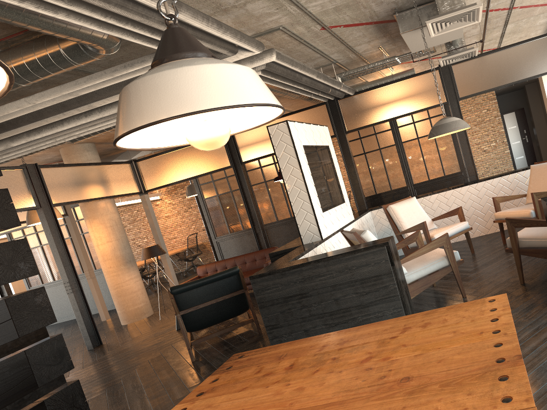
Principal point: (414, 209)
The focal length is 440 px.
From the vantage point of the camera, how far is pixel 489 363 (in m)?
1.19

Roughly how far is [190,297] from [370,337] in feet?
12.2

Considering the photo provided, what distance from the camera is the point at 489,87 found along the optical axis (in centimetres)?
718

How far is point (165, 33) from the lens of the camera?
0.96 m

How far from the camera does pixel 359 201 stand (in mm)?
7687

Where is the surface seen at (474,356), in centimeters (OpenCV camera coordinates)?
(17, 41, 125)

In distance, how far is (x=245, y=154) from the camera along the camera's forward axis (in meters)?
7.83

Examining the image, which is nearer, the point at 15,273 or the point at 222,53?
the point at 15,273

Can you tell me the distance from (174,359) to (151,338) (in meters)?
1.59

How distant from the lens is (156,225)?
27.0 ft

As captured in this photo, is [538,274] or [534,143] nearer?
[538,274]

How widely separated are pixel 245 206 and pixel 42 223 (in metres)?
2.80

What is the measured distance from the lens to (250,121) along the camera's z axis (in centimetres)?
117

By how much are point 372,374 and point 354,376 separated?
0.19 feet

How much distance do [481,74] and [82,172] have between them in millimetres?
6505

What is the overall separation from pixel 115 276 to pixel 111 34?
5852 millimetres

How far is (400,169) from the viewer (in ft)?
28.2

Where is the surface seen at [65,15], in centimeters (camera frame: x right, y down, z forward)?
(-206, -114, 262)

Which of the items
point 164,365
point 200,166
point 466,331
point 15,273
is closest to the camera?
point 466,331

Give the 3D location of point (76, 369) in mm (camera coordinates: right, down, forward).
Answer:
(-4172, 1983, 5497)

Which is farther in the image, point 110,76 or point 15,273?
point 110,76

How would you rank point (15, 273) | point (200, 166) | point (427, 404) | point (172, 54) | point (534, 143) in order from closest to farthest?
1. point (172, 54)
2. point (427, 404)
3. point (15, 273)
4. point (200, 166)
5. point (534, 143)

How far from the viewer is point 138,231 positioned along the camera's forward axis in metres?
13.6
